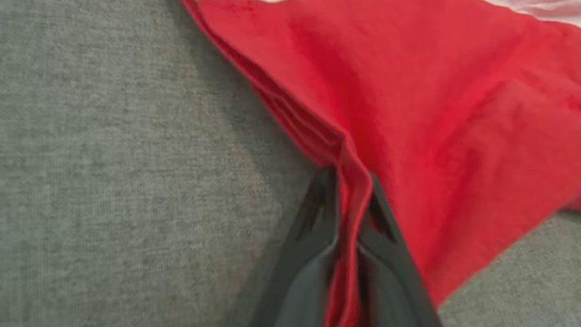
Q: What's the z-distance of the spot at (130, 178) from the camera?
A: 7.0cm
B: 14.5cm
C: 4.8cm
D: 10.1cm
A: D
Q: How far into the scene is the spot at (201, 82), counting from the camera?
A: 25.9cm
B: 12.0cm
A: B
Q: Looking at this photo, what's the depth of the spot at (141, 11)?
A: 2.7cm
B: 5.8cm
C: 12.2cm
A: C
